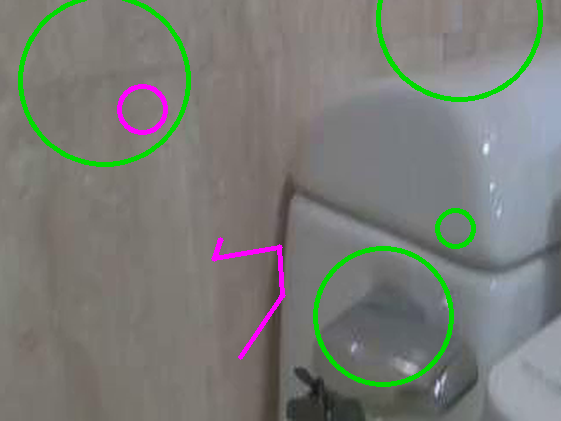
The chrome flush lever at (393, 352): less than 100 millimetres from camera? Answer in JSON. {"result": false}
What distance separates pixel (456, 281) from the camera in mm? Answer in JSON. {"result_mm": 267}
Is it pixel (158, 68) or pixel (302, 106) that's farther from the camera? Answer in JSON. {"result": "pixel (302, 106)"}
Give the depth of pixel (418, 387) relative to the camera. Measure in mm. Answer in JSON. {"result_mm": 239}
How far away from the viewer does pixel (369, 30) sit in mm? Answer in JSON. {"result_mm": 427}
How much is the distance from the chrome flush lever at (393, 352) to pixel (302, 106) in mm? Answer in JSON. {"result_mm": 183}
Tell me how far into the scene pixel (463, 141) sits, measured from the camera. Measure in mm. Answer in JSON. {"result_mm": 266}
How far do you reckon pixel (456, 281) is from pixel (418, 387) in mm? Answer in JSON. {"result_mm": 49}
